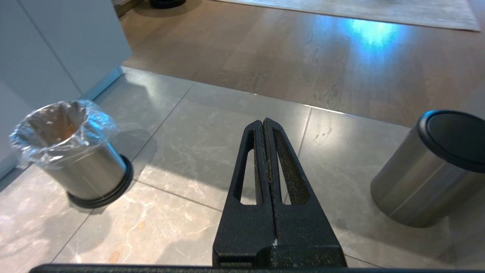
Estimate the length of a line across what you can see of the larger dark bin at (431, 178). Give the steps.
True size: about 35.8 cm
Opposite edges: (398, 222), (479, 117)
Size in pixels = sqrt((479 - 398)^2 + (222 - 117)^2) = 133 px
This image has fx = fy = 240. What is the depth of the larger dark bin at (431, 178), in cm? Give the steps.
Distance from the camera = focal length * true size / size in pixels = 240 * 35.8 / 133 = 64.6 cm
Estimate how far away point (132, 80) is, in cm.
123.3
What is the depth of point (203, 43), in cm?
142.6
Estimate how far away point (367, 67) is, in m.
1.225
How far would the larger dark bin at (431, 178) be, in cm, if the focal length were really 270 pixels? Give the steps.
Distance from the camera = focal length * true size / size in pixels = 270 * 35.8 / 133 = 72.7 cm
